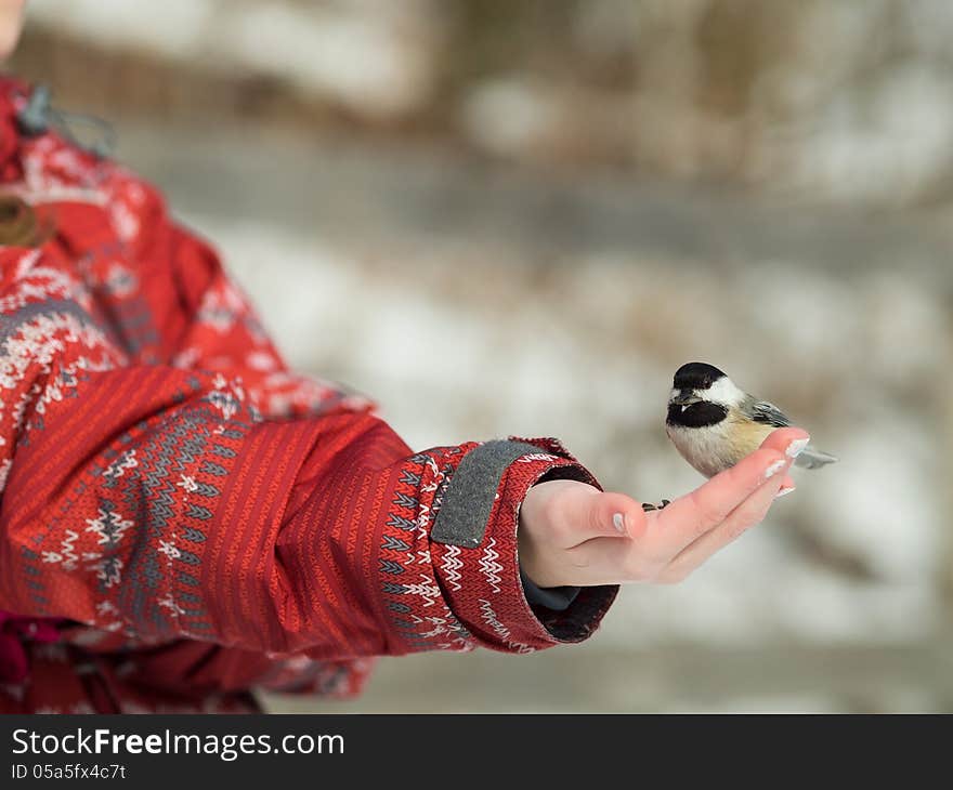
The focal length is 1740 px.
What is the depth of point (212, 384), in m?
1.046
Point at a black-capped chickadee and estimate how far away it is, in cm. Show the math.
Position in the image: (723, 421)
Opposite edges: (669, 397), (832, 462)
Size in pixels = √((832 − 669)² + (462 − 397)²) = 175 px
Actual size ≈ 9.3 cm
Distance = focal length × actual size / size in pixels = 1740 × 9.3 / 175 = 92.5 cm
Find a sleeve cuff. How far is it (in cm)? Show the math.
Position in the image: (496, 551)
Opposite edges: (483, 445), (529, 650)
Size in pixels = √((529 − 483)² + (650 − 445)²) = 210 px
Actual size ≈ 11.4 cm
Distance = focal length × actual size / size in pixels = 1740 × 11.4 / 210 = 94.5 cm
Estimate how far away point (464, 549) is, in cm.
94.0
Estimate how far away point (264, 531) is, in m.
0.979
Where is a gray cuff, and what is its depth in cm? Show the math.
Position in the image: (474, 492)
Opposite edges: (444, 542), (507, 440)
Size in pixels = √((507 − 444)² + (542 − 440)²) = 120 px
Actual size ≈ 6.5 cm
Distance = focal length × actual size / size in pixels = 1740 × 6.5 / 120 = 94.2 cm
